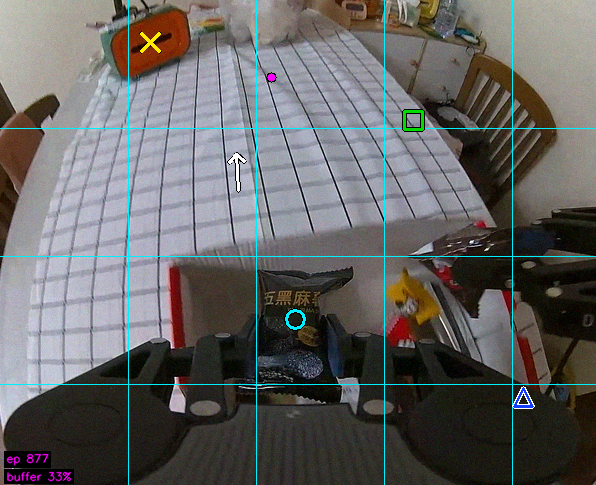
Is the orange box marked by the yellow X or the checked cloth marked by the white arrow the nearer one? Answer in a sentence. Of the orange box marked by the yellow X and the checked cloth marked by the white arrow, the camera is closer to the checked cloth.
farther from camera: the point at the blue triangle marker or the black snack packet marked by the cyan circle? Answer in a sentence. Measured from the camera, the farther of the point at the blue triangle marker and the black snack packet marked by the cyan circle is the black snack packet marked by the cyan circle.
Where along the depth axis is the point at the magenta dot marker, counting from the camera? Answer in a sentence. The point at the magenta dot marker lies at roughly 52.8 centimetres from the camera.
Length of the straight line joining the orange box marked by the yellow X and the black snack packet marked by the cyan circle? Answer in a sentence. The 3D distance between the orange box marked by the yellow X and the black snack packet marked by the cyan circle comes to 67.3 centimetres.
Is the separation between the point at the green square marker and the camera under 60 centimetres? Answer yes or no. yes
